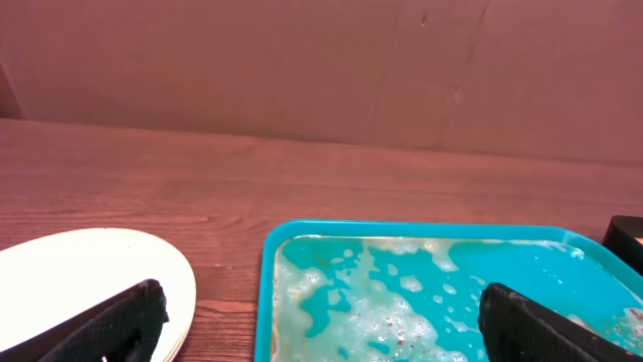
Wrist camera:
sideways move needed to align with the plates at (81, 277)? Answer: left 8.4 inches
If the hand keeps moving straight where it points, how far until the fingertips are level with the plates at (81, 277)? Answer: around 5.9 inches
